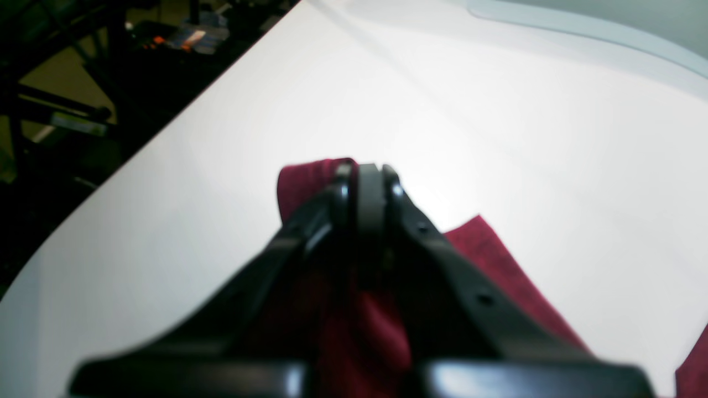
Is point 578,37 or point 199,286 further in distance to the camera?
point 578,37

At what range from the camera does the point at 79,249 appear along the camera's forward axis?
0.846 ft

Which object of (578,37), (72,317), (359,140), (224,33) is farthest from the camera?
(224,33)

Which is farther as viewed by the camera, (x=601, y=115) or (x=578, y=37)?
(x=578, y=37)

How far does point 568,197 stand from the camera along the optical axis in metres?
0.279

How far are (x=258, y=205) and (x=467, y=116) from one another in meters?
0.252

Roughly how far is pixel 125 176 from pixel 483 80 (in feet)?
1.404

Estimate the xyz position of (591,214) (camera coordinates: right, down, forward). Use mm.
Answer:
(207, 11, 267)

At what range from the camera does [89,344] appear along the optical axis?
216mm

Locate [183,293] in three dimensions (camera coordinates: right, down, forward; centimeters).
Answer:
(-14.0, 7.2, 23.7)

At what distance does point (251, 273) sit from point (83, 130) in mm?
571

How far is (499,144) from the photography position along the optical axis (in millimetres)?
322

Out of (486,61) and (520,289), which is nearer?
(520,289)

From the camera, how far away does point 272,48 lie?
43.4 centimetres

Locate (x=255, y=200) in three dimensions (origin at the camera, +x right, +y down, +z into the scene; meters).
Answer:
(-0.100, -0.002, 0.287)

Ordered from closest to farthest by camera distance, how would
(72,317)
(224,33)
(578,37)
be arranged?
(72,317) → (578,37) → (224,33)

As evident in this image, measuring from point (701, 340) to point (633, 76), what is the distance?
1.105ft

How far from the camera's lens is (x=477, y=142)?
0.324 meters

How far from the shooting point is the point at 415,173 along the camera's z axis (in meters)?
0.303

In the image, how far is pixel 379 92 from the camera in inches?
14.87

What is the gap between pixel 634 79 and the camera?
37.8cm

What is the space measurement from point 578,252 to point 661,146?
0.181 m

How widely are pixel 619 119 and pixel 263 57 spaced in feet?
1.482
